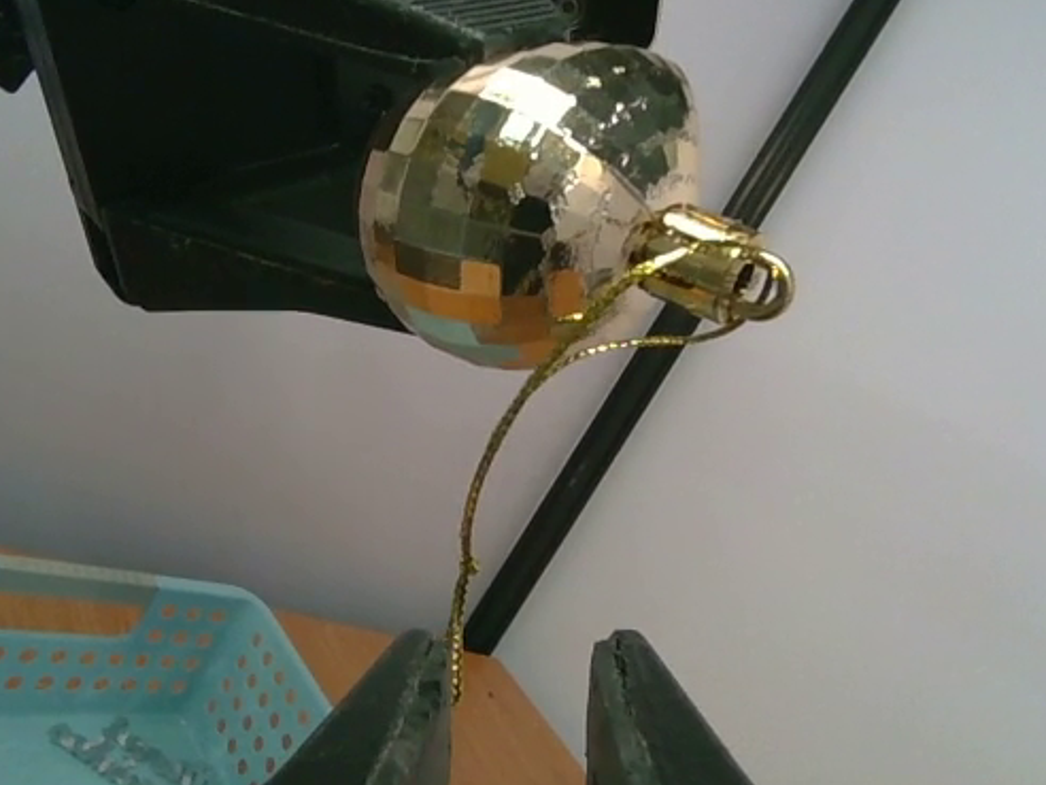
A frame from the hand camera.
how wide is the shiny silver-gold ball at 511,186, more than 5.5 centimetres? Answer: no
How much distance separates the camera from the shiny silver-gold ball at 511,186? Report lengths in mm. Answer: about 80 millimetres
